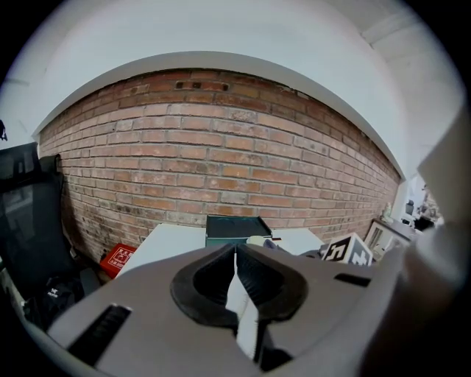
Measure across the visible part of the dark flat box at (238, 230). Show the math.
True span ≈ 25.0 cm
Edges: (206, 230), (272, 232)
Span in pixels = √((272 - 206)² + (232 - 230)²) = 66 px
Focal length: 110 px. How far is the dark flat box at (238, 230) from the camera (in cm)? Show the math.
Distance = focal length × true span / span in pixels = 110 × 25.0 / 66 = 41.7 cm
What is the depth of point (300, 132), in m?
0.45
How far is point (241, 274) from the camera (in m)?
0.09
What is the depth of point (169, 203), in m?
0.46
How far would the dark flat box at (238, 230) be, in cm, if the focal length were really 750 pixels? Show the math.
Distance = focal length × true span / span in pixels = 750 × 25.0 / 66 = 284.1 cm
